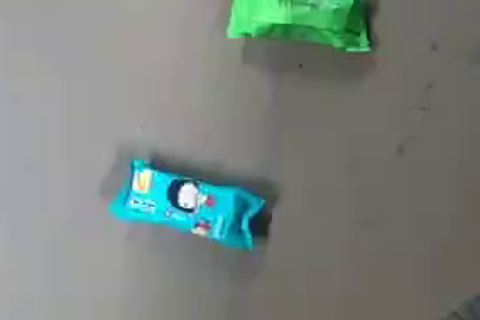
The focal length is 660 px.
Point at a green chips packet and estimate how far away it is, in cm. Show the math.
Position in the image: (269, 9)
Edges: (233, 5), (365, 18)
Apparent span = √((365 − 233)² + (18 − 5)²) = 133 px
True span ≈ 11.8 cm
Depth = focal length × true span / apparent span = 660 × 11.8 / 133 = 58.6 cm
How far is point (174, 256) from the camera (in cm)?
61.7
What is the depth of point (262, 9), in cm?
55.0
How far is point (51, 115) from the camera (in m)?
0.61
